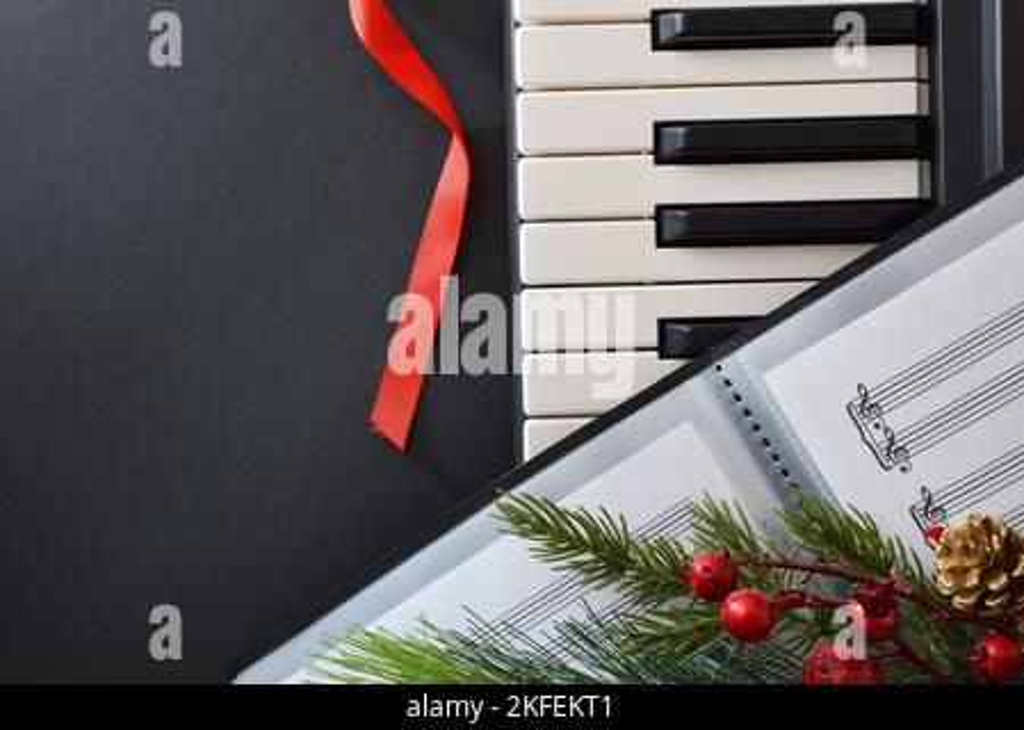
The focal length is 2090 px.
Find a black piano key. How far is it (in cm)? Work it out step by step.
Pixel: (783, 222)
Endpoints: (657, 229), (929, 208)
Span in pixels = √((929 − 657)² + (229 − 208)²) = 273 px
Real span ≈ 10.0 cm
Depth = focal length × real span ÷ span in pixels = 2090 × 10.0 ÷ 273 = 76.6 cm
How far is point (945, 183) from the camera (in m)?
0.769
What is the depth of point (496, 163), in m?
0.837
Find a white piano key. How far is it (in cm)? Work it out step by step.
Pixel: (685, 65)
Endpoints: (516, 55), (917, 69)
Span in pixels = √((917 − 516)² + (69 − 55)²) = 401 px
Real span ≈ 14.8 cm
Depth = focal length × real span ÷ span in pixels = 2090 × 14.8 ÷ 401 = 77.1 cm
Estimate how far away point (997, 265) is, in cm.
69.7
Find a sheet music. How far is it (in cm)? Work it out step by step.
Pixel: (548, 589)
Endpoints: (293, 680), (712, 461)
Span in pixels = √((712 − 293)² + (680 − 461)²) = 473 px
Real span ≈ 16.0 cm
Depth = focal length × real span ÷ span in pixels = 2090 × 16.0 ÷ 473 = 70.7 cm
